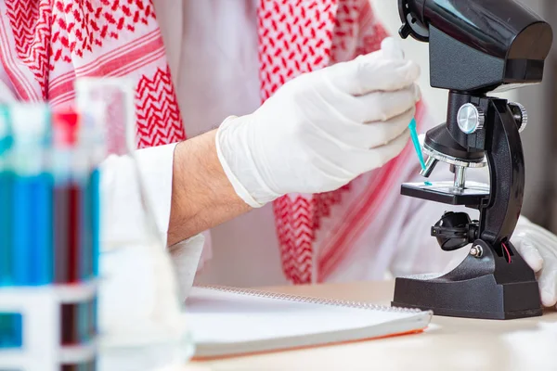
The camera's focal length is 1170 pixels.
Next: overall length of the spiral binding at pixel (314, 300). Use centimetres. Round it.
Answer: 15
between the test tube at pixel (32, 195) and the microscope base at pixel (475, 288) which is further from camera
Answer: microscope base
